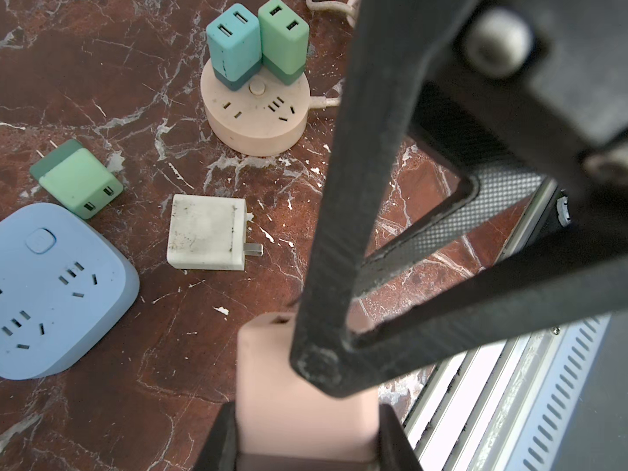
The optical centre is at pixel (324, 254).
What translation vector, in millimetres, points from the camera to the pink plug? Axes: x right, y down, z forward. (-15, 29, 78)
